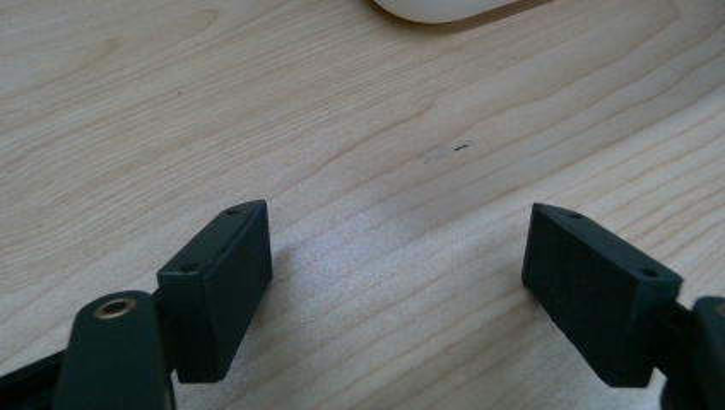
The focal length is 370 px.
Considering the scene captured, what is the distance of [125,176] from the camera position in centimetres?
11.9

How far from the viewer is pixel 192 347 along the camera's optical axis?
0.063m

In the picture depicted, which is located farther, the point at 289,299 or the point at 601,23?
the point at 601,23

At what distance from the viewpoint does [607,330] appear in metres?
0.065

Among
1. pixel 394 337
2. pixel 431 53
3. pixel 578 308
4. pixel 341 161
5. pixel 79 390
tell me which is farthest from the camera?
pixel 431 53

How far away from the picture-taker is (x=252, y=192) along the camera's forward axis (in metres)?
0.117

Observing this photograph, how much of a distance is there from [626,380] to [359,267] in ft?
0.210

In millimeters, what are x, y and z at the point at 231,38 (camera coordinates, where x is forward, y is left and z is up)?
(152, 54, 69)

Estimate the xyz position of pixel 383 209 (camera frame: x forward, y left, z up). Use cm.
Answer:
(11.5, -0.6, -0.1)

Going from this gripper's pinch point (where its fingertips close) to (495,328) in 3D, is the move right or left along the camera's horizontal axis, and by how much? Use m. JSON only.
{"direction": "right", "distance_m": 0.025}

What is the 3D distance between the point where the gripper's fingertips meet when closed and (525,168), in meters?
0.049

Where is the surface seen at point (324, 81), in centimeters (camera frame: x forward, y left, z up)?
(14.1, 1.5, 4.7)

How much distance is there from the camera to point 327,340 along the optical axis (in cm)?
9.6

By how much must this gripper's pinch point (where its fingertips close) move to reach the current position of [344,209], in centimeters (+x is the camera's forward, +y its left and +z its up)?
(0.1, 1.5, 0.6)

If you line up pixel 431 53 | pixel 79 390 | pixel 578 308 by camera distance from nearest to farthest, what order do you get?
pixel 79 390
pixel 578 308
pixel 431 53

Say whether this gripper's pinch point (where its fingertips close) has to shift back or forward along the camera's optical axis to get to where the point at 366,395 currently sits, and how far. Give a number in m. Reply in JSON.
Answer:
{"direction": "back", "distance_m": 0.023}

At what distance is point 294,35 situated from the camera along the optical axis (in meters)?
0.154

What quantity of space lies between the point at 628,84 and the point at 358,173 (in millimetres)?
112

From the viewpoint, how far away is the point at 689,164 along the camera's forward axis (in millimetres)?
123

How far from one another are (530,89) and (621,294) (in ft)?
0.330

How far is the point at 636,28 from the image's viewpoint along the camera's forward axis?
158 millimetres

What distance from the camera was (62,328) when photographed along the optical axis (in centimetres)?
9.7

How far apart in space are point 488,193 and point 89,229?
4.82 inches

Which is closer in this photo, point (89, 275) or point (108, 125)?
point (89, 275)

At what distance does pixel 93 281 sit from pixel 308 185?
0.066 m

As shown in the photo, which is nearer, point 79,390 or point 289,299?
point 79,390

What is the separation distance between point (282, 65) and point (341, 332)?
10.3 cm
